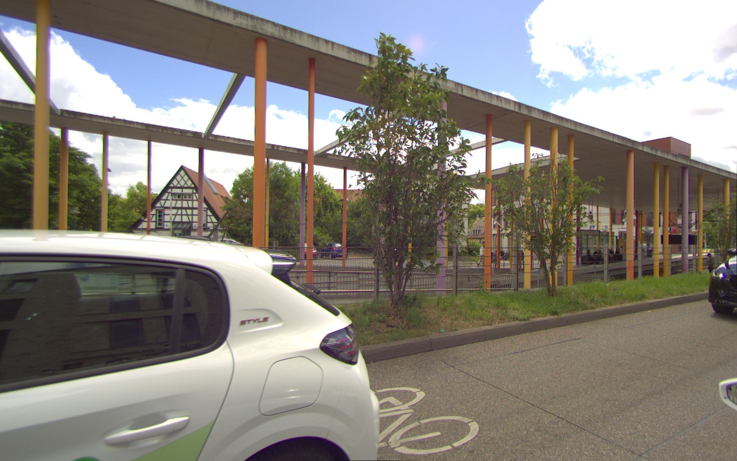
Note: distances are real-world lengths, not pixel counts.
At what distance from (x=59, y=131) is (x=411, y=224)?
19.1 metres

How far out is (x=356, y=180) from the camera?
678 cm

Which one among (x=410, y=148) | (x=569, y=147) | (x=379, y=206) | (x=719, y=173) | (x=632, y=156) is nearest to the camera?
(x=410, y=148)

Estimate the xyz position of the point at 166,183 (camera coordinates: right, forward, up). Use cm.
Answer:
(-2944, 5426, 689)

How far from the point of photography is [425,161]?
18.0ft

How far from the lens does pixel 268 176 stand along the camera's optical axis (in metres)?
29.2

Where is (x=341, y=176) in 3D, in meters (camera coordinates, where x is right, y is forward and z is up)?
(-1.92, 24.10, 3.50)

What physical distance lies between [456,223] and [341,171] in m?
18.9

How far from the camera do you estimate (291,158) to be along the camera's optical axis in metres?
23.2

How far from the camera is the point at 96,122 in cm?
1693

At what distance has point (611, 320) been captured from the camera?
662 cm

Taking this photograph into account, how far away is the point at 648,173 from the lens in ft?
79.4

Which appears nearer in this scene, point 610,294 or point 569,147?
point 610,294

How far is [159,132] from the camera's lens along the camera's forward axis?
1814 cm

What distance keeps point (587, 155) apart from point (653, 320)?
15.6 m

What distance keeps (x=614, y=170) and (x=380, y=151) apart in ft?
77.0

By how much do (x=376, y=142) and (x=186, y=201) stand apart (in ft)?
180

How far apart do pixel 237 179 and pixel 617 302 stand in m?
28.0

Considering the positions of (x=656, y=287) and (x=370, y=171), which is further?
(x=656, y=287)

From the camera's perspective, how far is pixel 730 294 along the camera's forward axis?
24.0 ft

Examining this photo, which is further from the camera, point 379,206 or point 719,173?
point 719,173

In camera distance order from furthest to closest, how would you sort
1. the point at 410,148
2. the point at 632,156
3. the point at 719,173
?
the point at 719,173 > the point at 632,156 > the point at 410,148

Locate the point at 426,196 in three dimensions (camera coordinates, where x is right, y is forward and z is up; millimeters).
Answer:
(901, 6159, 573)
